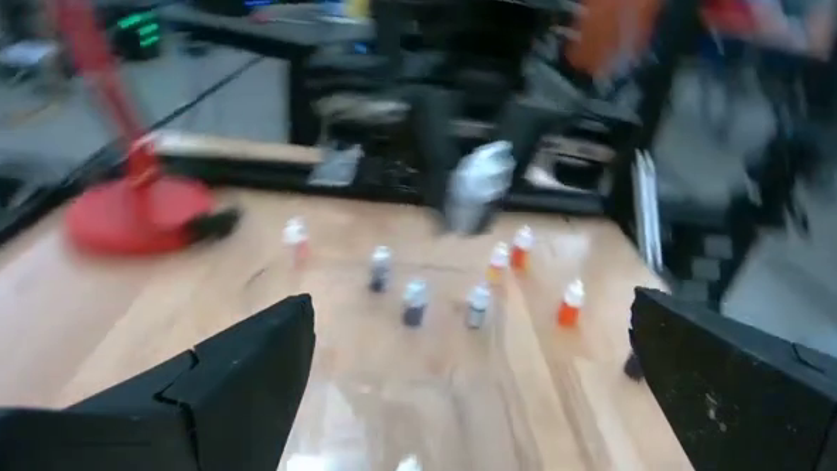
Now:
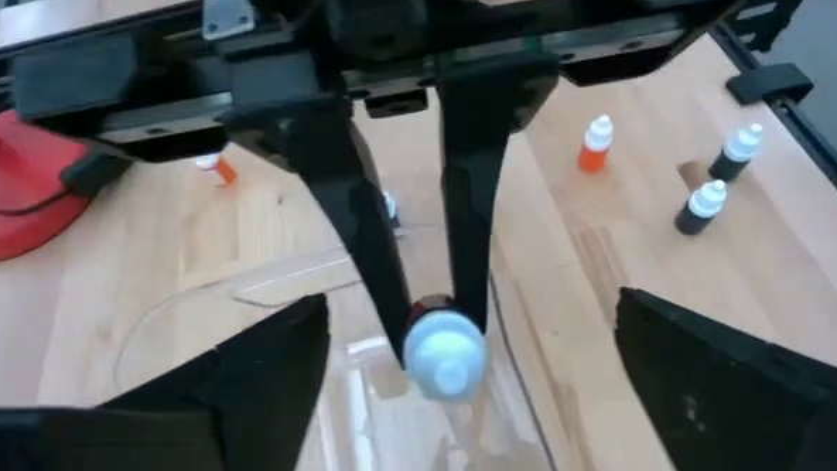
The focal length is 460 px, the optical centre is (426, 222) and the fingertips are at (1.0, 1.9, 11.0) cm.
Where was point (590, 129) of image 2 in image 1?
[568, 289]
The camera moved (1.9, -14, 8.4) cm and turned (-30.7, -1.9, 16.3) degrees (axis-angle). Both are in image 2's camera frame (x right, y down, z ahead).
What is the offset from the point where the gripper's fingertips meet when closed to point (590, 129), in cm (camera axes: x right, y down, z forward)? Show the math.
In image 1: (568, 289)
Lens distortion: small
Without the rotation = (568, 289) rotated by (30.7, 1.9, -16.3) degrees = (576, -17)
Parallax in y = -17 - 129 = -146 px
Pixels from centre = -17 - 222 = -239 px
Depth = (focal length * move down - pixels from centre * move ahead) / parallax = (460 * (-14) - (-239) * 8.4) / (-146) = (-6440 - (-2007.6)) / (-146) = -4432.4 / (-146) = 30.4 cm
Right of the camera = (x - centre x) * depth / focal length = (590 - 426) * 30.4 / 460 = 10.8 cm
Down from the camera = (y - centre y) * depth / focal length = (129 - 222) * 30.4 / 460 = -6.1 cm
From the fingertips = (right, down, depth) - fingertips = (10.8, -6.1, 30.4) - (1.0, 1.9, 11.0) = (9.8, -8.0, 19.4) cm
Between the fingers? no
